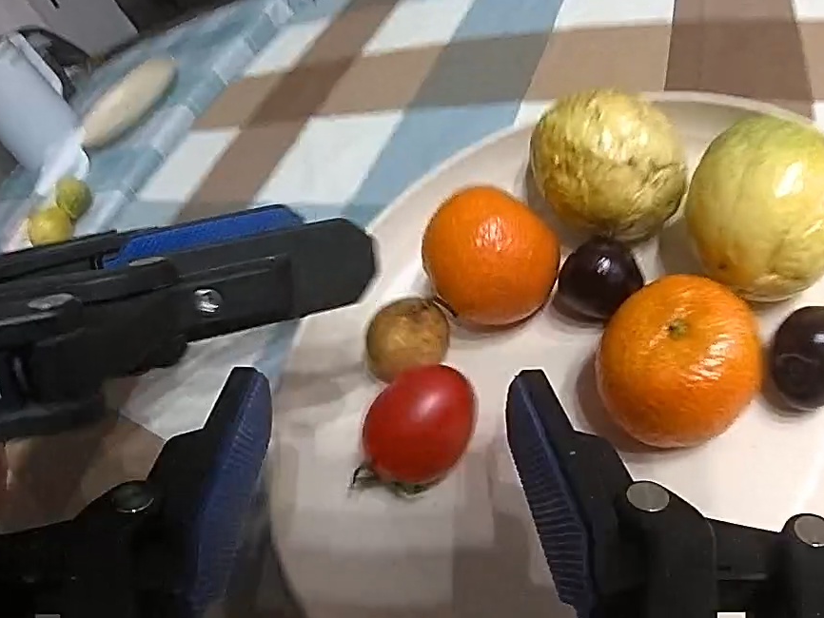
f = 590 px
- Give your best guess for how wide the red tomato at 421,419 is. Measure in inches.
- about 1.3 in
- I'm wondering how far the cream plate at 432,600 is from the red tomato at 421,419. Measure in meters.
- about 0.050 m
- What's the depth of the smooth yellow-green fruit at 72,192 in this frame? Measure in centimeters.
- about 63.5 cm
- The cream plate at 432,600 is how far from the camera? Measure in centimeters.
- about 13.3 cm
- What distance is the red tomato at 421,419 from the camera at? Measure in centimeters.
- about 14.5 cm
